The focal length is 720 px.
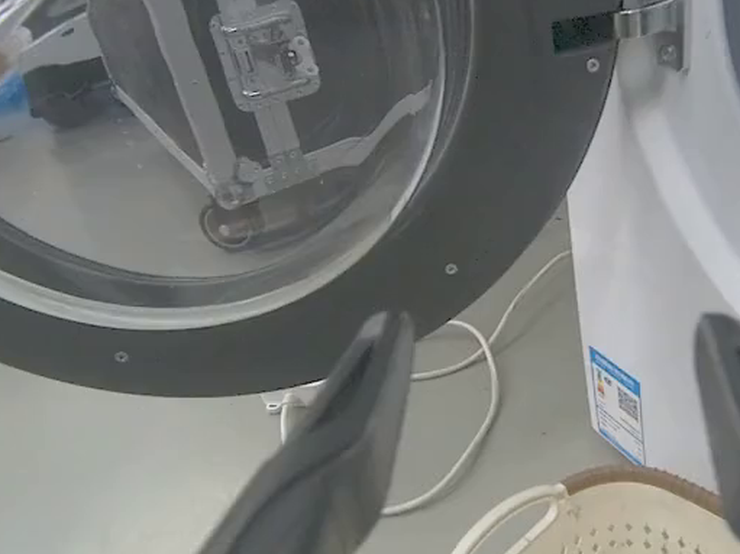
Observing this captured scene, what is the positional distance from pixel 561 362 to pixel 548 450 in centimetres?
14.4

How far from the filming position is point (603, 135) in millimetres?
473

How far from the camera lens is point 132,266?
1.446 feet

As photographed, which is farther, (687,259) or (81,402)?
(81,402)

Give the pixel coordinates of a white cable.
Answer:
(494, 384)

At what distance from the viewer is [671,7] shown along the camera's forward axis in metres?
0.38

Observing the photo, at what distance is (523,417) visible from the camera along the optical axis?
75.9 centimetres

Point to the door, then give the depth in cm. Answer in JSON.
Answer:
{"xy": [510, 141], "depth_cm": 40.4}

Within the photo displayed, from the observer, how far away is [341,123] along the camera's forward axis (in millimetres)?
402

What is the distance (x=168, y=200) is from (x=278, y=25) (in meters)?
0.11

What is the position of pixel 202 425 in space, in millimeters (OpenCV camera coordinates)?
(-194, 178, 902)

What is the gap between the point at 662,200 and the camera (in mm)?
430

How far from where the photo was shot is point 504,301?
3.148 ft

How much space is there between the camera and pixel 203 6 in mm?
371

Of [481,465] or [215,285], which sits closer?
[215,285]

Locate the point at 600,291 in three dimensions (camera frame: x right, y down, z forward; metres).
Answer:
(0.184, 0.011, 0.552)

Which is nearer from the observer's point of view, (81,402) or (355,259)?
(355,259)

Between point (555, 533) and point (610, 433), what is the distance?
0.19 meters

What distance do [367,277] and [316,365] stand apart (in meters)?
0.07
